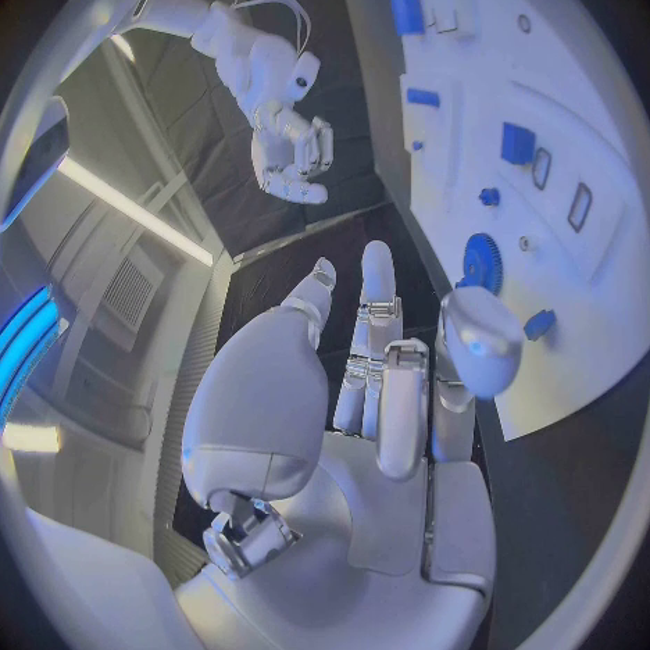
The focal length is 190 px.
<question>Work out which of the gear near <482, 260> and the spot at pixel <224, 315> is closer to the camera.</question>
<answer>The gear near <482, 260>.</answer>
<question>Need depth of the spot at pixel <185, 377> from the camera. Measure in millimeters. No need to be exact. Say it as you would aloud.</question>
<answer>One thousand eighty-one millimetres.</answer>
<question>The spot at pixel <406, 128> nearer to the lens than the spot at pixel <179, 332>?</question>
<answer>Yes.</answer>
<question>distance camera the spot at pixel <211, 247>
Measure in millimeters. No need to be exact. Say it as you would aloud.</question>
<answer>One thousand eight hundred nineteen millimetres.</answer>
